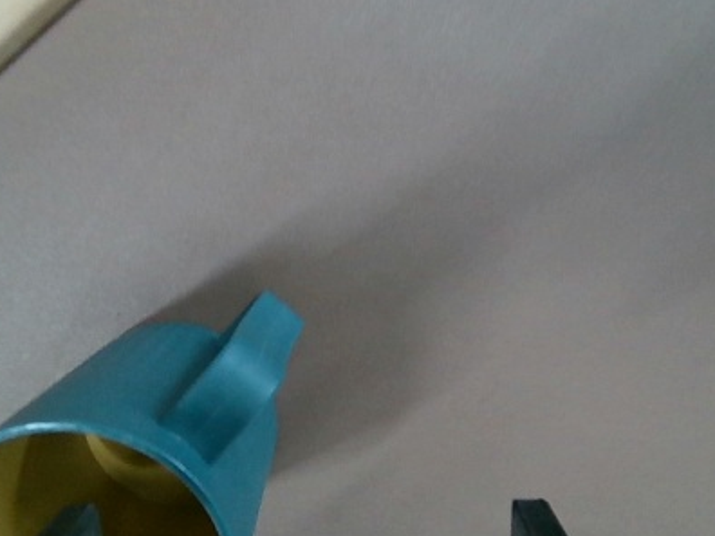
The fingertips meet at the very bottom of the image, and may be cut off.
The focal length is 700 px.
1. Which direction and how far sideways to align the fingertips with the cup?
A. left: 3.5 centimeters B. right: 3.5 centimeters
A
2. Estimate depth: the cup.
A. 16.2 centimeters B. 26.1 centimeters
A
